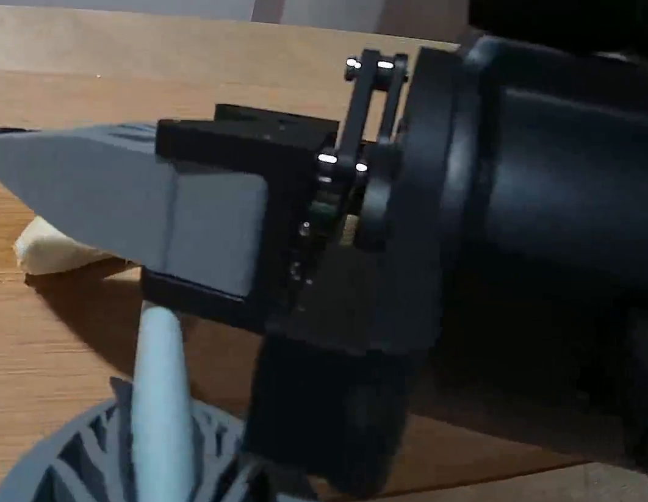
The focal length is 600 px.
Prompt: Does the gap between the lens and the surface at <520, 158> exceed 13 cm?
Response: Nope

Prompt: How much more depth does the surface at <281, 78> have than the surface at <435, 118>? Roughly is fine. Answer in a sentence.
Response: From the camera, the surface at <281, 78> is more distant than the surface at <435, 118> by 33 cm.

Prompt: Which one is closer up, the surface at <122, 68> or the surface at <208, 116>? Answer in a sentence.
Response: In the comparison between the surface at <122, 68> and the surface at <208, 116>, the closer to the camera is the surface at <208, 116>.

Prompt: How much more remote from the camera is the surface at <548, 419> than the surface at <633, 410>? Roughly is fine. Answer in a sentence.
Response: The camera's distance to the surface at <548, 419> is greater than its distance to the surface at <633, 410> by 3 cm.

Prompt: Work out how far the surface at <520, 158> is from the surface at <208, 116>. Roughly is fine. Answer in a sentence.
Response: As the crow flies, the surface at <520, 158> to the surface at <208, 116> is 24 cm.

